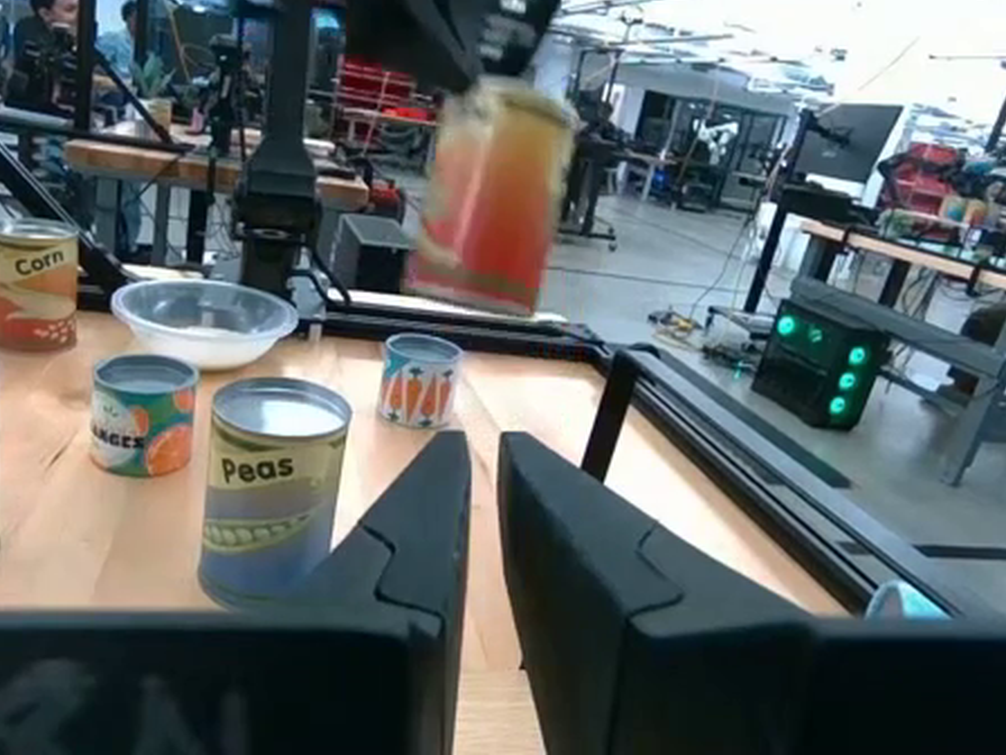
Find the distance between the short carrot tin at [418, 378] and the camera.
Its depth is about 56.8 cm.
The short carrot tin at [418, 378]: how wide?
5.7 cm
